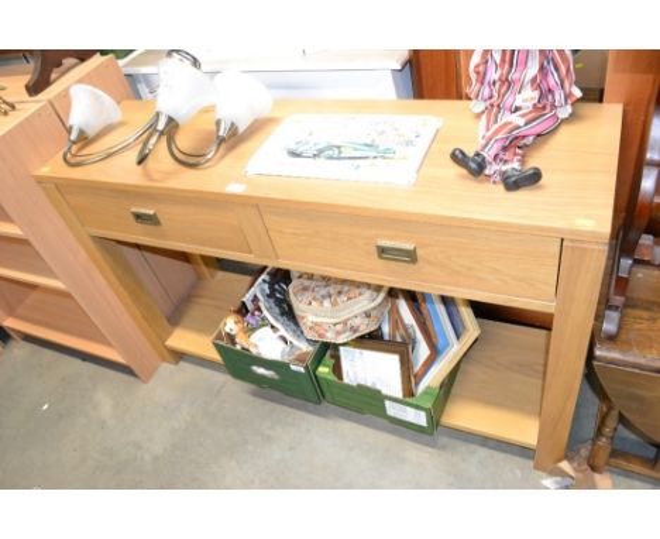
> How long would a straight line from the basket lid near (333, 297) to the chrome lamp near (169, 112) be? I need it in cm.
62 cm
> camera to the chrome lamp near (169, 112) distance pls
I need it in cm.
166 cm
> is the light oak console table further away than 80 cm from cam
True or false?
true
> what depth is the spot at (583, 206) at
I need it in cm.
133 cm
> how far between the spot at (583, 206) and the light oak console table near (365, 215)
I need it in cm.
42 cm
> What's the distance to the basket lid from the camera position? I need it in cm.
187 cm
